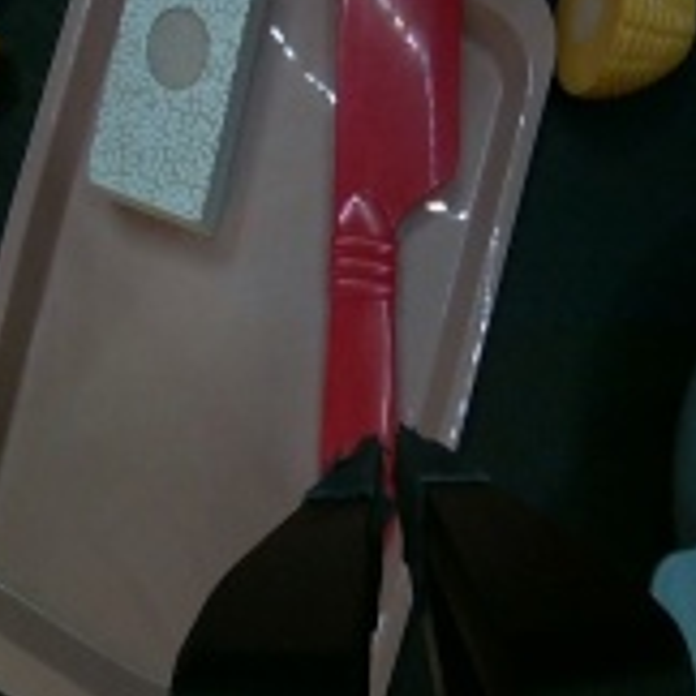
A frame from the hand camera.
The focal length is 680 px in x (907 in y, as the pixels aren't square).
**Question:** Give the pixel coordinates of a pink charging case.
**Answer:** not in frame

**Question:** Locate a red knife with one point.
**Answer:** x=375, y=96

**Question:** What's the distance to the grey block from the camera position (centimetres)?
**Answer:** 20.5

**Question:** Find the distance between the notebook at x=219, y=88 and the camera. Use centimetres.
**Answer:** not found

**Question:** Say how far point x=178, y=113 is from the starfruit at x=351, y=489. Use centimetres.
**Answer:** not in view

